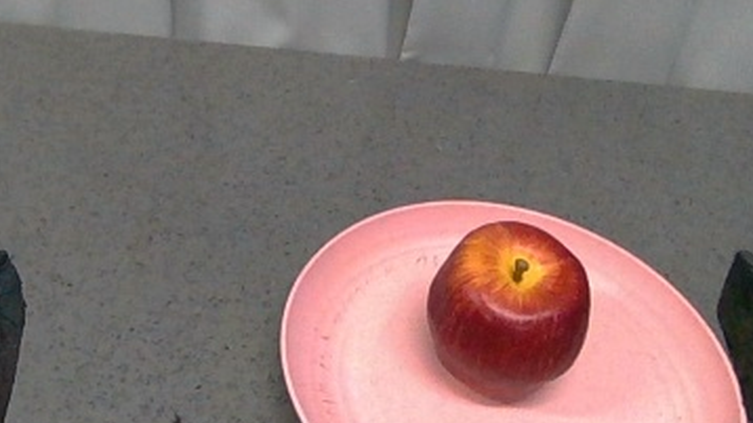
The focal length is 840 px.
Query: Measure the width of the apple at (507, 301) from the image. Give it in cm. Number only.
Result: 7.5
